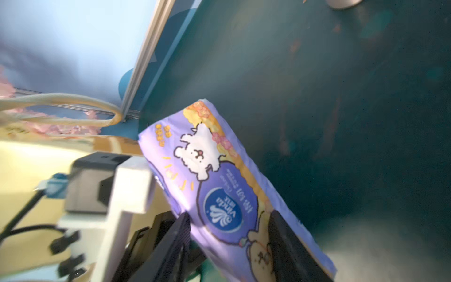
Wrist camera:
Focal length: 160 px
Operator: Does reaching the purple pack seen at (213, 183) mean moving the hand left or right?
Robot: For the purple pack seen at (213, 183), it's left.
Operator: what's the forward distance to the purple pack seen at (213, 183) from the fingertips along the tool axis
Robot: Approx. 0.2 in.
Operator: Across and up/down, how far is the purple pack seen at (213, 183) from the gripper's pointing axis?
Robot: It's 0.4 in to the left and 1.1 in up in the gripper's frame.
